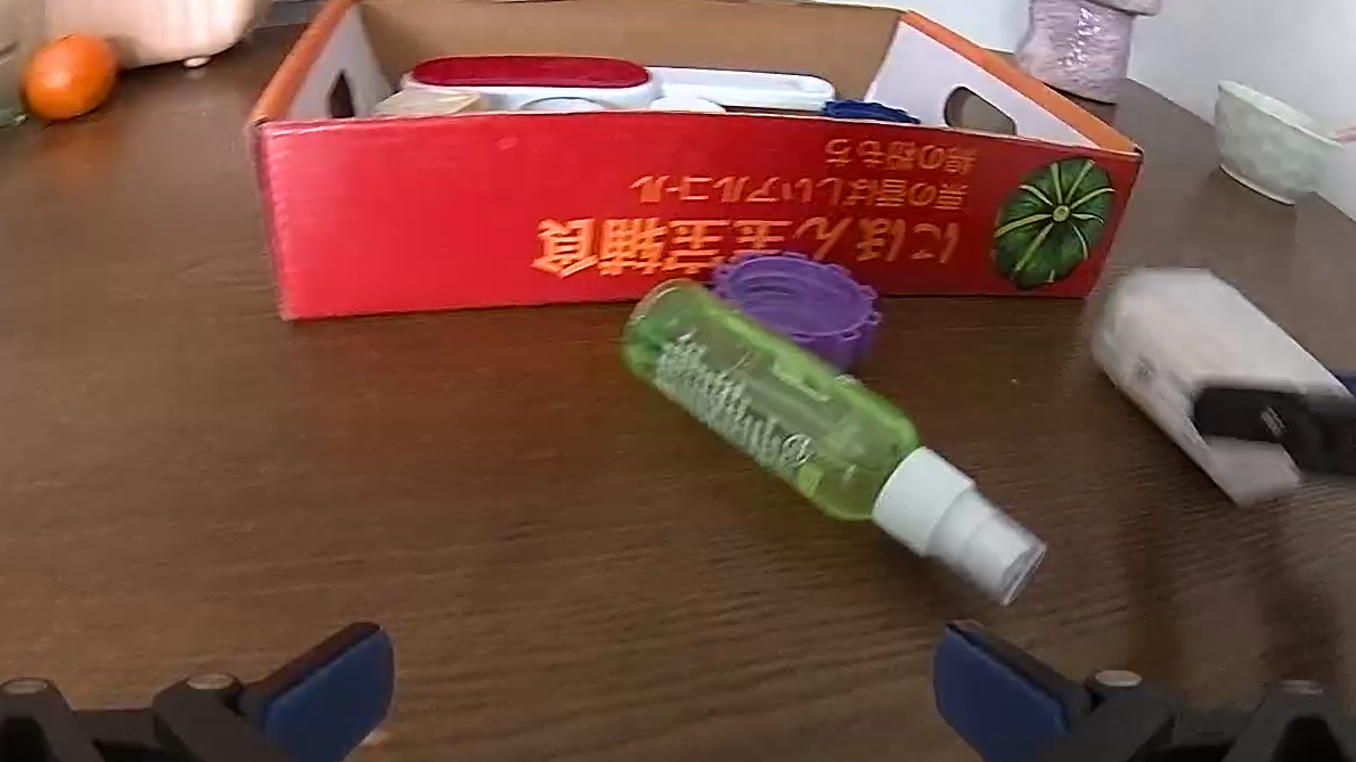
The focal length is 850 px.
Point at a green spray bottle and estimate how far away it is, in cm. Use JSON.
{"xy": [783, 410], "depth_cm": 22.0}
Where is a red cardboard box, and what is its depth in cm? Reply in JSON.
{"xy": [671, 224], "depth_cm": 27.4}
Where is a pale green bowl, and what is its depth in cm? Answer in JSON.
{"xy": [1271, 137], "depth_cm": 50.2}
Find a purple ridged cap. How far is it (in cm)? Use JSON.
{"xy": [803, 309], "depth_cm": 26.2}
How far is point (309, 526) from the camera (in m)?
0.201
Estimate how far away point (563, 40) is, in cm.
43.5
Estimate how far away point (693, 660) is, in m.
0.182
